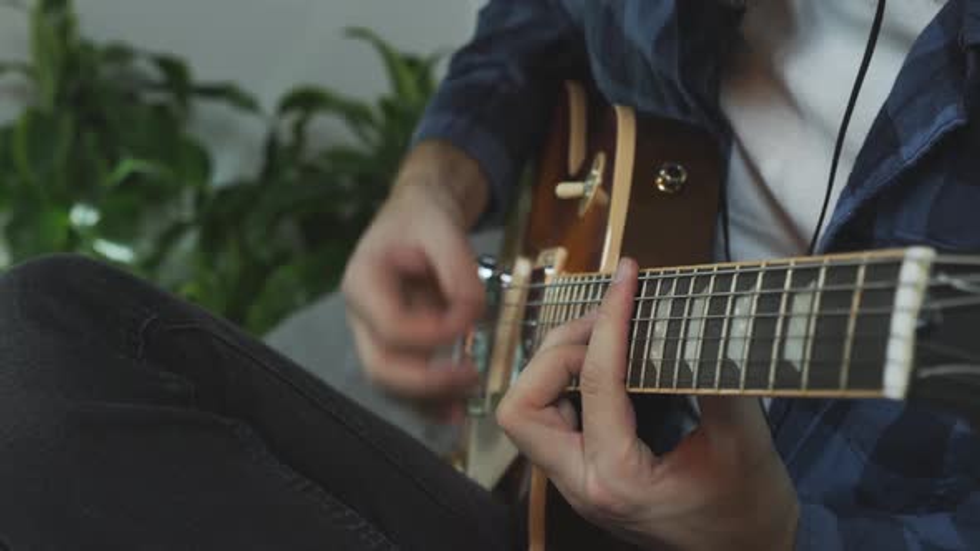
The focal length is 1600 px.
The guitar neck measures 5 centimeters across.
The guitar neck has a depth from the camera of 61 centimeters.
